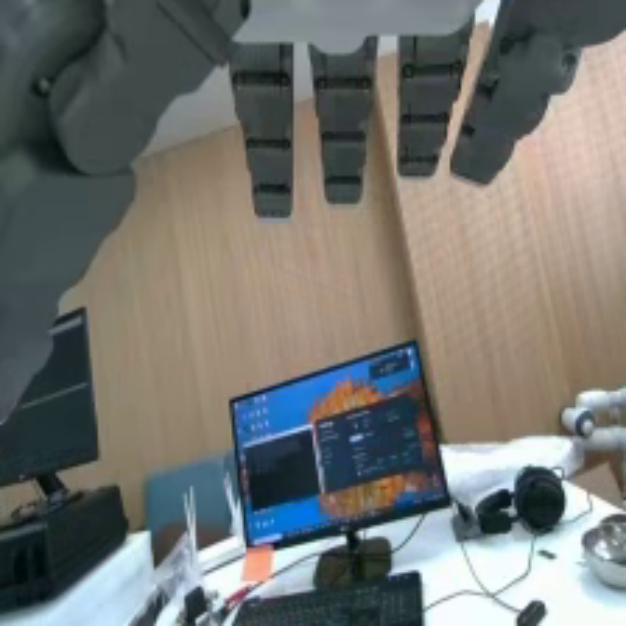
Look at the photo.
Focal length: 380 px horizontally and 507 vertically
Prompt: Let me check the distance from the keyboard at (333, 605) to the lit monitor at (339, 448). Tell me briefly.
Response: Best guess: 0.28 m.

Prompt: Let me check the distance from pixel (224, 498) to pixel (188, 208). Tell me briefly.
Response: Best guess: 1.65 m.

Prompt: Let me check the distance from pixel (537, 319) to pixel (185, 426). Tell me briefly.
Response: Best guess: 2.50 m.

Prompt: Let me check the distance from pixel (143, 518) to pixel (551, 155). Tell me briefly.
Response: Best guess: 3.54 m.

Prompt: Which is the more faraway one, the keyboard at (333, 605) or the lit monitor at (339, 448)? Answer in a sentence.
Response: The lit monitor is farther.

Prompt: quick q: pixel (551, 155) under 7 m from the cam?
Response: yep

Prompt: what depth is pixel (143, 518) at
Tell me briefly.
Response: 2.75 m or so.

